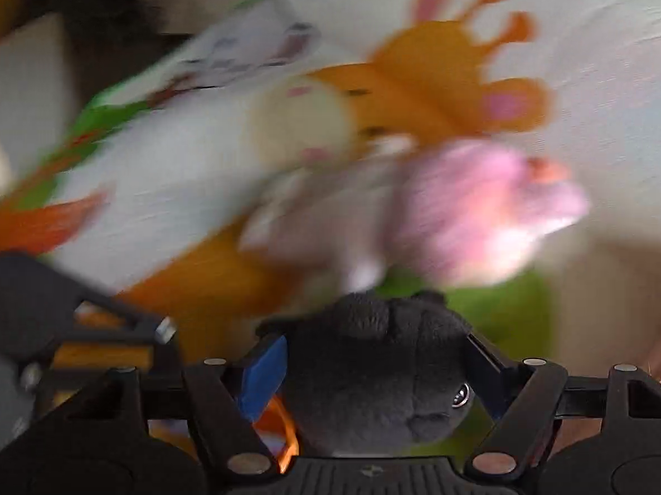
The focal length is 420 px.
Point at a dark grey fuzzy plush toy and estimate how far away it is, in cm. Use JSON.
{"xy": [373, 376], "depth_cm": 12.0}
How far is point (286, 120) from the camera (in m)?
0.348
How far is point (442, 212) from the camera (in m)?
0.197
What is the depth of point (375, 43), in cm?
38.7
